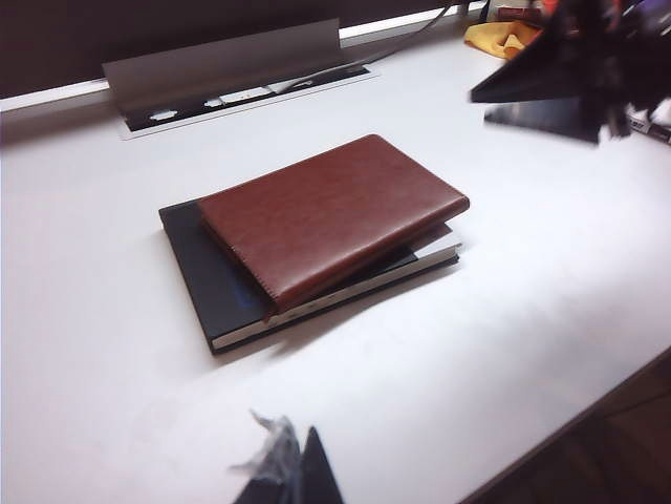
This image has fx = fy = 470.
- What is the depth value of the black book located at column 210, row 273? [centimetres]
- About 41.1 centimetres from the camera.
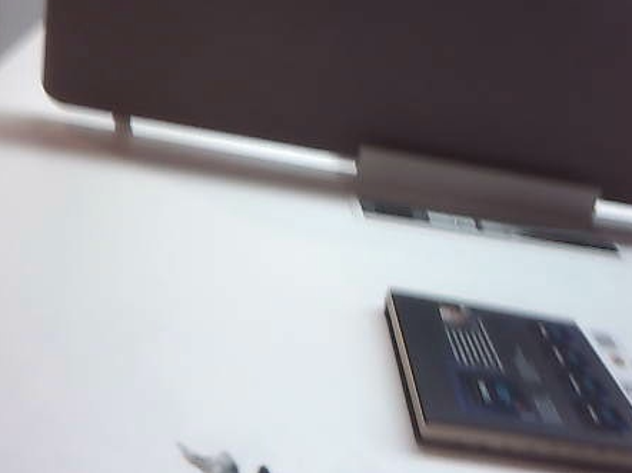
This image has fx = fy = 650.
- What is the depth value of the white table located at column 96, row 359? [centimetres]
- About 47.8 centimetres from the camera.
